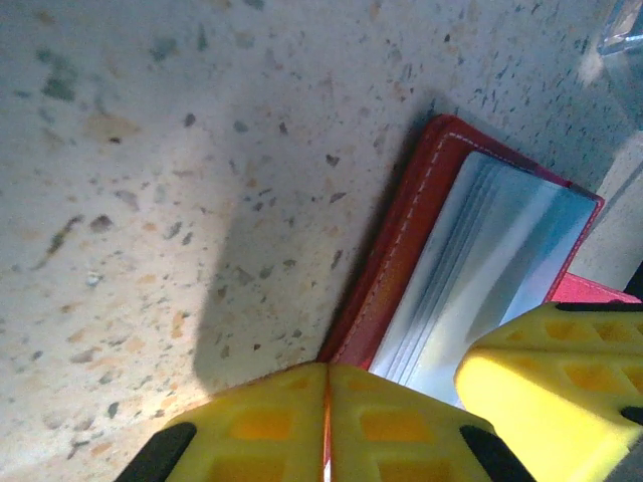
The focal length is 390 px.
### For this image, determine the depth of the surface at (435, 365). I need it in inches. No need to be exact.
5 in or so.

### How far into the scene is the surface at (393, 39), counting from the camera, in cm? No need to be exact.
It's roughly 6 cm from the lens.

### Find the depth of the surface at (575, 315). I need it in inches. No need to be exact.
The depth is 5 in.

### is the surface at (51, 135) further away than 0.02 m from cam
yes

